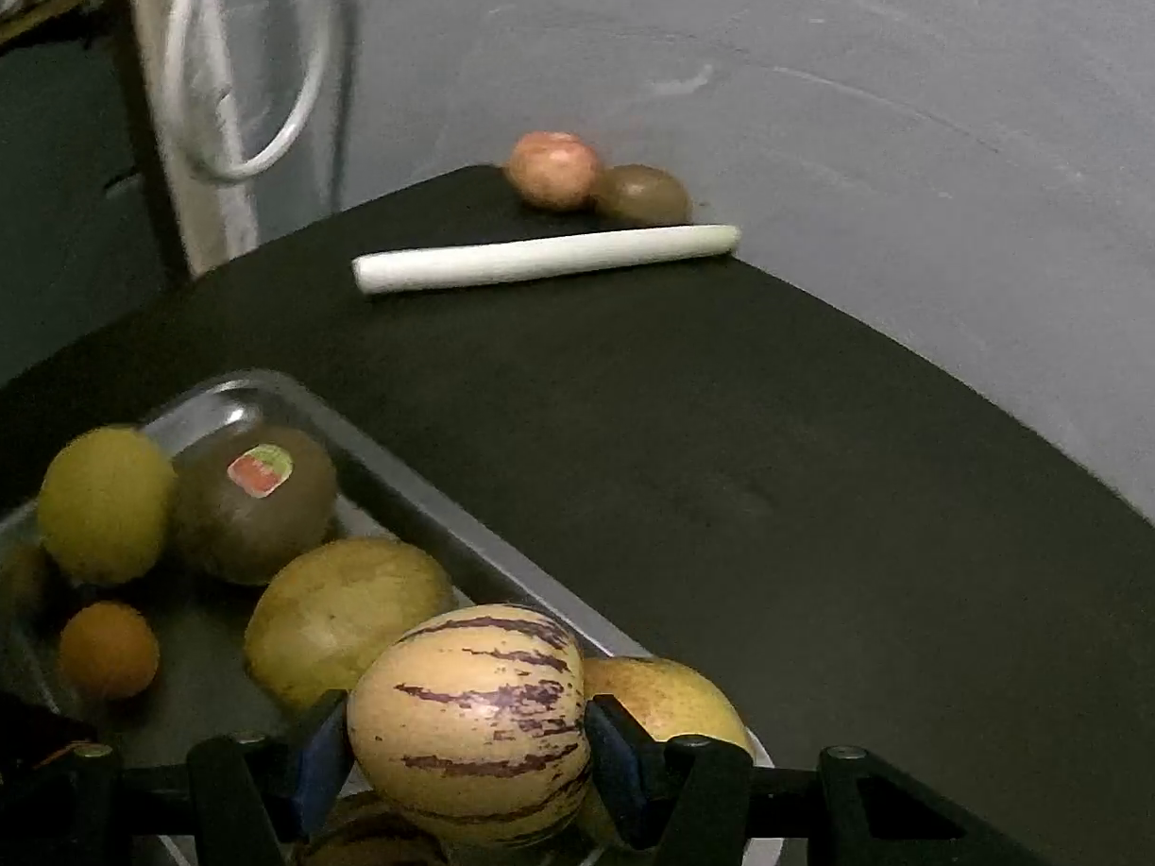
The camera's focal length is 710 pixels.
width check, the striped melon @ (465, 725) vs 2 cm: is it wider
yes
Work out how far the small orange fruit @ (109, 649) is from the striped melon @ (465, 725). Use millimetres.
153 mm
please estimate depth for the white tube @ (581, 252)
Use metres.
0.398 m
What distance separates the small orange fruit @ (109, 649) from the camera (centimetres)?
21.7 cm
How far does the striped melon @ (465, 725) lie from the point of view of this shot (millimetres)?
125 mm
